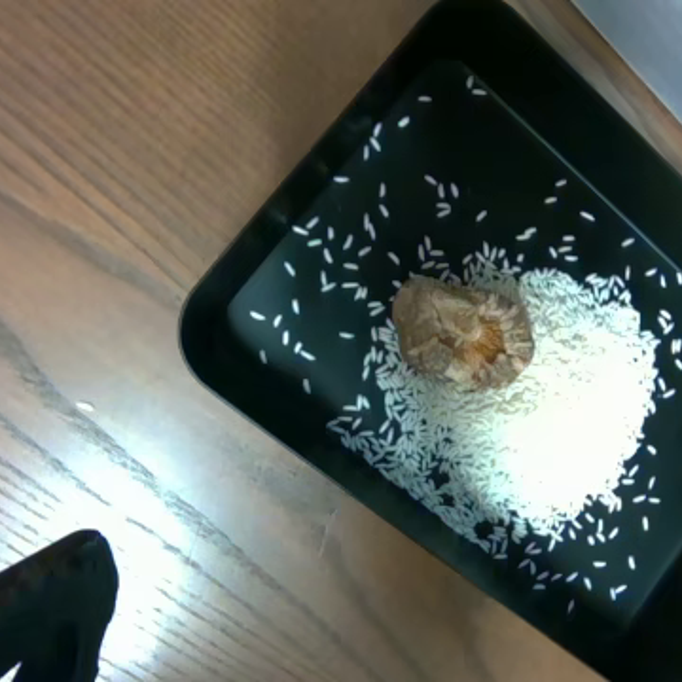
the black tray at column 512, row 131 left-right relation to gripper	right
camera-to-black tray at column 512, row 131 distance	28.3cm
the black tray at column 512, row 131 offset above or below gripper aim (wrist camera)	up by 3.4cm
